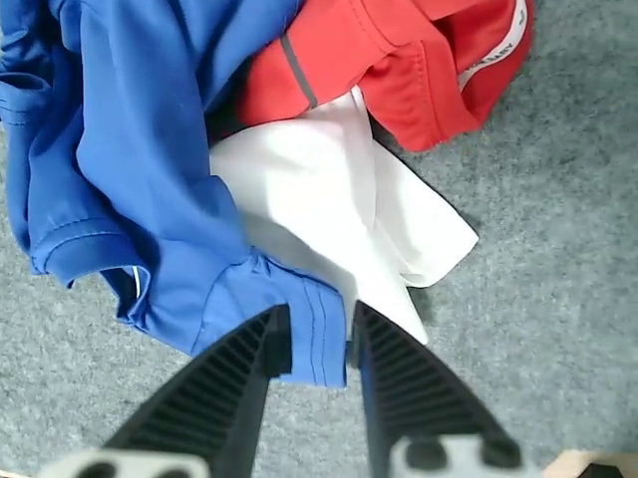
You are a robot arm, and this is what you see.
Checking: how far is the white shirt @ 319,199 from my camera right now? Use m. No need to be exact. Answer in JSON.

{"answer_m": 0.19}

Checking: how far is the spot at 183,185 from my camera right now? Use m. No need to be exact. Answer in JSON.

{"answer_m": 0.16}

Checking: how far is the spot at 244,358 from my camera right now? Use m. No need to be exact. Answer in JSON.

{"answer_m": 0.11}

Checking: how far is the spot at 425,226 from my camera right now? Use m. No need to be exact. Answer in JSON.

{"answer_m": 0.24}

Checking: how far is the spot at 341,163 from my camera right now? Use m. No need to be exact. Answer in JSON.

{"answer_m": 0.20}

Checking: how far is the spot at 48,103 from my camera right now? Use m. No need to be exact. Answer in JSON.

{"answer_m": 0.22}

